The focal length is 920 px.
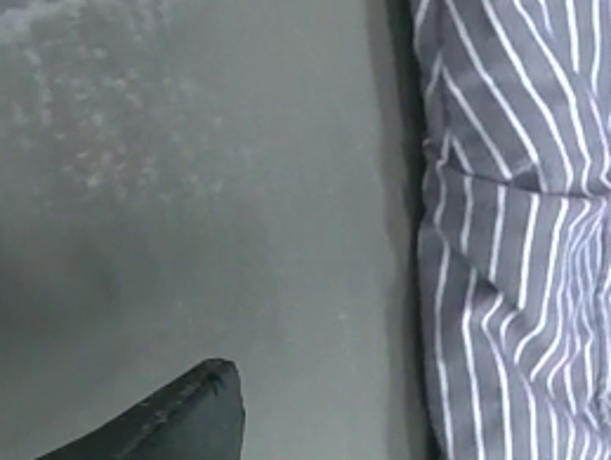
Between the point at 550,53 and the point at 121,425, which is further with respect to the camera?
the point at 550,53

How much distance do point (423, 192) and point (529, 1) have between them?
0.045 meters

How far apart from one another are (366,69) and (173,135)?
4.3cm

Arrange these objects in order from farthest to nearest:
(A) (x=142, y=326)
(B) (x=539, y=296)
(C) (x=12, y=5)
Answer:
(B) (x=539, y=296) > (A) (x=142, y=326) > (C) (x=12, y=5)

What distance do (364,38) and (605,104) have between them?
0.053 metres

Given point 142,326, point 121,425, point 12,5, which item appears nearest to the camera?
point 121,425

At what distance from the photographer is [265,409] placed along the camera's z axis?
7.05 inches

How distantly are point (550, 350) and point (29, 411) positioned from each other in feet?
0.346

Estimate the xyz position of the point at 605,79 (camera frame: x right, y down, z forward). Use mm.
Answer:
(62, -32, 187)

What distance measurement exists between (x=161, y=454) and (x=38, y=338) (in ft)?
0.155

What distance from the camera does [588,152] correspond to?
186mm

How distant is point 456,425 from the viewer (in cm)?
19.7

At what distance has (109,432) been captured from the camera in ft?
0.370

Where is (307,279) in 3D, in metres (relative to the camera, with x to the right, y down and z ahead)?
(0.001, 0.010, 0.180)

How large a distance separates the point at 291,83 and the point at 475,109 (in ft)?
0.115

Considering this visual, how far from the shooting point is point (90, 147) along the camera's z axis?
15.0 centimetres

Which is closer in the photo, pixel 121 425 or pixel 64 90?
pixel 121 425

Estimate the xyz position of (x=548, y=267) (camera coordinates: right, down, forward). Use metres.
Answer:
(0.050, 0.008, 0.184)

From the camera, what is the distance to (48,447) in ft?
0.505

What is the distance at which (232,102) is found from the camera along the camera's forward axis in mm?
163

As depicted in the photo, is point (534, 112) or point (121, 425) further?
point (534, 112)

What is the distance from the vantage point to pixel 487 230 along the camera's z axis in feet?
0.588

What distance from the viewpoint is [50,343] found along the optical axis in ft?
0.496
